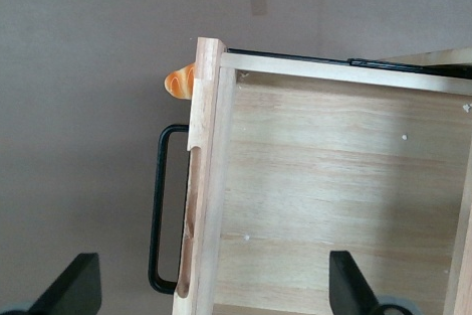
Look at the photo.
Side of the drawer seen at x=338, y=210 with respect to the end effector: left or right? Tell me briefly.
Right, that's it.
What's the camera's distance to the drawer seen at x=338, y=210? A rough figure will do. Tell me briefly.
Depth: 17in.
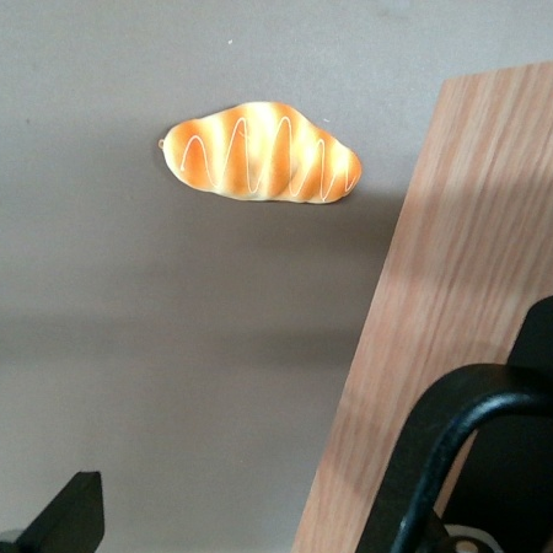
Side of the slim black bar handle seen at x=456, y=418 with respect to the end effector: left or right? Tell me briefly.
Right, that's it.
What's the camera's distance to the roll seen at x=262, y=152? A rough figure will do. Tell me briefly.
Depth: 12in.
